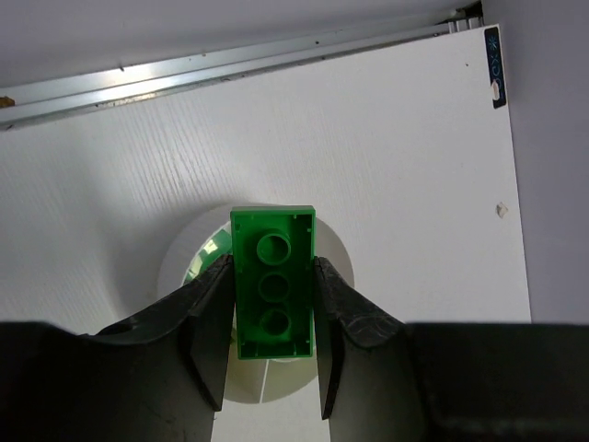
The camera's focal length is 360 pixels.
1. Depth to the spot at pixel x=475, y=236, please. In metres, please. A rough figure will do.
0.53 m
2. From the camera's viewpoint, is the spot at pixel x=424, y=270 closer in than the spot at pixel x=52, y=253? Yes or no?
no
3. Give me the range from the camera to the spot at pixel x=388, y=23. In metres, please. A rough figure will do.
0.44 m
